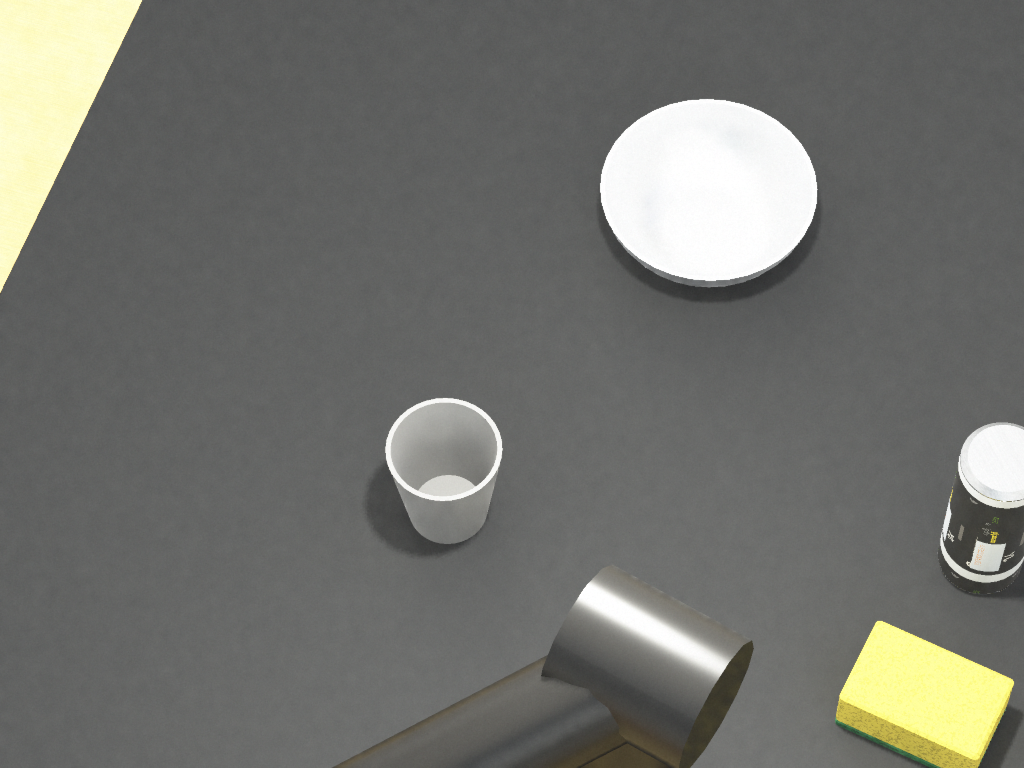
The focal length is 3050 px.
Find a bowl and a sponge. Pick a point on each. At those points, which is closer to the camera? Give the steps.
Bowl: at (708, 192), depth ~ 205.2 cm
Sponge: at (922, 700), depth ~ 182.5 cm
Compare the depths: 182.5 < 205.2
Closer to the camera: sponge
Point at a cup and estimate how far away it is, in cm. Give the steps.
Location: (445, 467)
Opposite edges: (422, 535), (456, 399)
Size in pixels = sqrt((456 - 422)**2 + (535 - 399)**2) = 140 px
Physical size ~ 9.1 cm
Distance = focal length * physical size / size in pixels = 3050 * 9.1 / 140 = 198.2 cm
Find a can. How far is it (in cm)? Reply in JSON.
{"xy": [986, 512], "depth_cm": 180.8}
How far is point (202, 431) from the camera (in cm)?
197.1
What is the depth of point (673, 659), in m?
1.327
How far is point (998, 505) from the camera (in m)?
1.797
